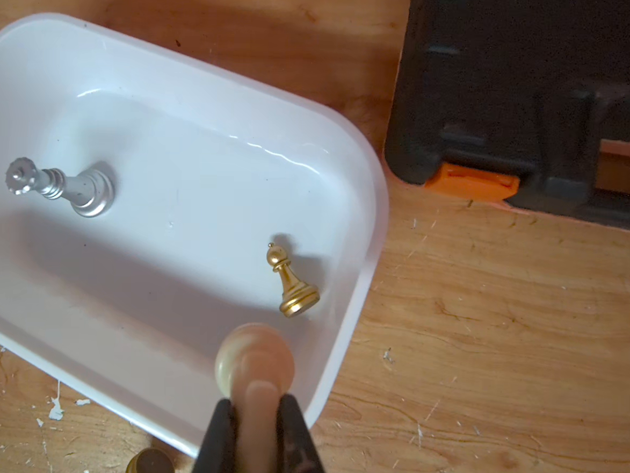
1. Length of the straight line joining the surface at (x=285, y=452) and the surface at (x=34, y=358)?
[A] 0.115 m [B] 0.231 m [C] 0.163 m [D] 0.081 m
[C]
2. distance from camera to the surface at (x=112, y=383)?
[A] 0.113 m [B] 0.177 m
[B]
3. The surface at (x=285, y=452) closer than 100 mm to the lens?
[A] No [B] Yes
[B]
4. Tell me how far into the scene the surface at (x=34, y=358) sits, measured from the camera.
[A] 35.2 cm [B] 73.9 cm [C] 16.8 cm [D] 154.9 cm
[C]
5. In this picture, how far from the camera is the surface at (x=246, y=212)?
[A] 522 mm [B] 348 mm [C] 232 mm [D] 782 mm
[C]
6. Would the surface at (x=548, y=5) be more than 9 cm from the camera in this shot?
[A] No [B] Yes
[B]
